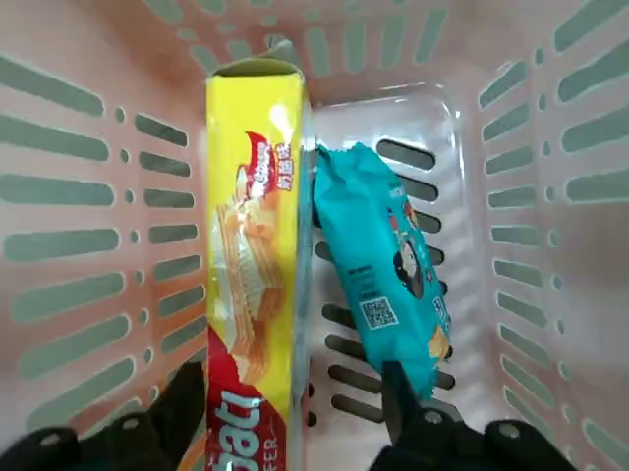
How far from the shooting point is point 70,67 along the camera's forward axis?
0.13 m

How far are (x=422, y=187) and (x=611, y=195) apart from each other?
4.31 inches

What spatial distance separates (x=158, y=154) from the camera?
0.589 feet

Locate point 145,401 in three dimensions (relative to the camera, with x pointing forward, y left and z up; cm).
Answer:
(15.2, 6.9, -6.7)

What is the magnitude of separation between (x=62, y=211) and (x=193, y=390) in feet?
0.24

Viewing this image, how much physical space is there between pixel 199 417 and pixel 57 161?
0.330 ft

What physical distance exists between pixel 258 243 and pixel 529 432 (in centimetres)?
9.1

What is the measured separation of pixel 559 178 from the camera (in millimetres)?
134

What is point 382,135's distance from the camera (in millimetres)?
215

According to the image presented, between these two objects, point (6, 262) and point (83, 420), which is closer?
point (6, 262)

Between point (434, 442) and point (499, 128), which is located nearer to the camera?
point (434, 442)

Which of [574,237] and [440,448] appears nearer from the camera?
[440,448]

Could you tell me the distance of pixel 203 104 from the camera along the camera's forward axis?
0.21 metres

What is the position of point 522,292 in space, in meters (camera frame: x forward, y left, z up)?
(0.169, -0.092, -0.025)

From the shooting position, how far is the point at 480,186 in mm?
200

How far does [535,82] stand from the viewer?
142mm

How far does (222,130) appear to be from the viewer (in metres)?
0.13

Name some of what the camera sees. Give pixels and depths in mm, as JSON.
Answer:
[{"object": "slim teal packet", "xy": [377, 266], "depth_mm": 172}, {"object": "yellow snack packet", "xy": [257, 256], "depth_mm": 127}]
